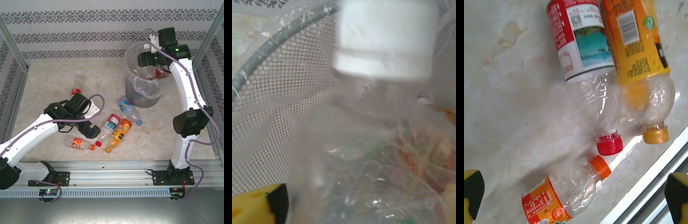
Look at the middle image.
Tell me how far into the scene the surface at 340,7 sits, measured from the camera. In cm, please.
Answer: I'd say 14.9 cm.
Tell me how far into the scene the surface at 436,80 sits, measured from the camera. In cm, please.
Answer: I'd say 22.9 cm.
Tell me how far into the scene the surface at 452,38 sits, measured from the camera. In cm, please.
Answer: I'd say 16.8 cm.
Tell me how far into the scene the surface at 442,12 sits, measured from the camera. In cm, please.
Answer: I'd say 14.9 cm.
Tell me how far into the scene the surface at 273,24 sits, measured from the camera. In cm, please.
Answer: I'd say 14.6 cm.
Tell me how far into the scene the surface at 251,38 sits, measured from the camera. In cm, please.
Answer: I'd say 52.6 cm.
